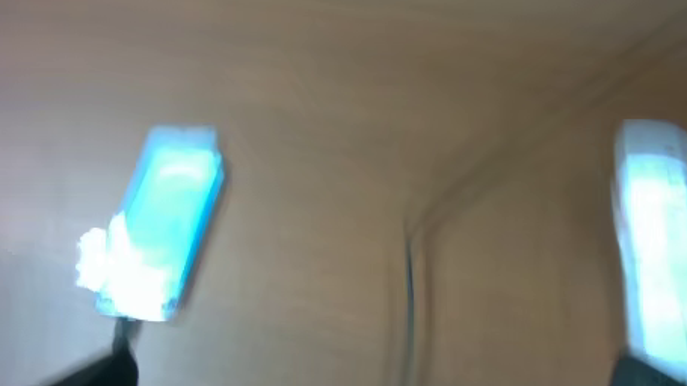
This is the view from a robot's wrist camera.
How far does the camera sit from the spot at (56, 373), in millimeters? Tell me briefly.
The distance from the camera to the spot at (56, 373) is 366 mm.
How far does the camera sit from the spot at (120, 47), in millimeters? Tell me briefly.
The distance from the camera to the spot at (120, 47) is 569 mm.
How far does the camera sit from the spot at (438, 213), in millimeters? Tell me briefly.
The distance from the camera to the spot at (438, 213) is 414 mm.
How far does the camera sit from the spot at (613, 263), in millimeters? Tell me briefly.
The distance from the camera to the spot at (613, 263) is 375 mm.
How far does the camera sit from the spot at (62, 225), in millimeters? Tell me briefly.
The distance from the camera to the spot at (62, 225) is 438 mm.
